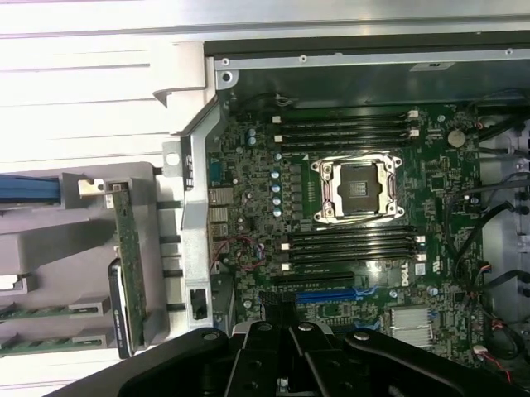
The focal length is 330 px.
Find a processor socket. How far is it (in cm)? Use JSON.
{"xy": [358, 188], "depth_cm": 36.1}
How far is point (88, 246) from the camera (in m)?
0.340
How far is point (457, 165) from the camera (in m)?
0.366
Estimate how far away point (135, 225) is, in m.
0.346
